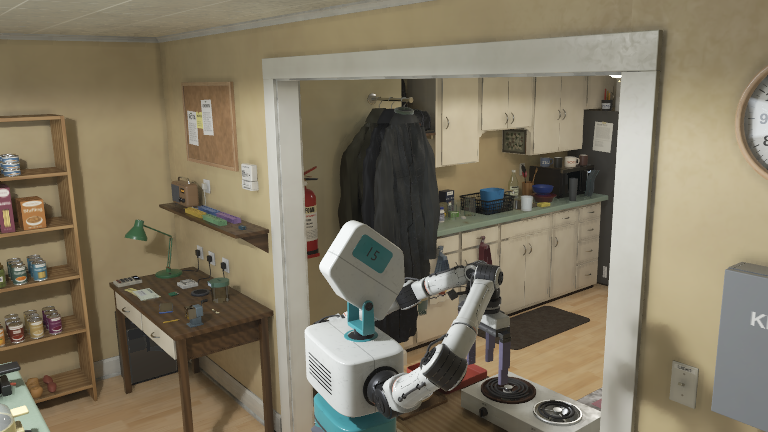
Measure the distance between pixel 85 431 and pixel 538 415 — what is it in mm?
2897

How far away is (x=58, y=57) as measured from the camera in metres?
3.981

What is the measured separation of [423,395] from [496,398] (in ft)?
2.578

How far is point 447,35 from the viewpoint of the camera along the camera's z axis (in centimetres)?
220.1

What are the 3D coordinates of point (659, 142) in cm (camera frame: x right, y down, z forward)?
(71.1, -19.0, 165.6)

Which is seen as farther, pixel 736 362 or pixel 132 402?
pixel 132 402

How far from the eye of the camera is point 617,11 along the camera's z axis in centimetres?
169.7

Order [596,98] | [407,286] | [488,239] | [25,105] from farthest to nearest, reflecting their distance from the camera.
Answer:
[596,98]
[488,239]
[25,105]
[407,286]

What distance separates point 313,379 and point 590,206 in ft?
14.852

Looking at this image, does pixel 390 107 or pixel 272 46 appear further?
pixel 390 107

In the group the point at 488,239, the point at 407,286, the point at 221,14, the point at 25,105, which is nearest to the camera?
the point at 407,286

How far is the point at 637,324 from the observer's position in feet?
5.776

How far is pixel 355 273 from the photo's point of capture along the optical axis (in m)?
1.827

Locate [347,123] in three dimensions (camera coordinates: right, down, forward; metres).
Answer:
(-0.223, -0.565, 3.921)

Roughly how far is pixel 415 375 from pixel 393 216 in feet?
7.522

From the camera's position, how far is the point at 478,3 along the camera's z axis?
2.071m

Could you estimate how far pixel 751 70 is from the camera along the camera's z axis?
146.0cm

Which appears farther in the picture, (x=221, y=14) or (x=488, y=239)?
(x=488, y=239)

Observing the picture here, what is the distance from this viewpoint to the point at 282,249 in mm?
3345

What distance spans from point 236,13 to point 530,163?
378.9 centimetres

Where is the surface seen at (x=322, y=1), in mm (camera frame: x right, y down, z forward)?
(-239, -835, 2497)

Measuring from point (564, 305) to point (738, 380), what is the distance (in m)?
4.330

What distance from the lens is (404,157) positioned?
3.762 m
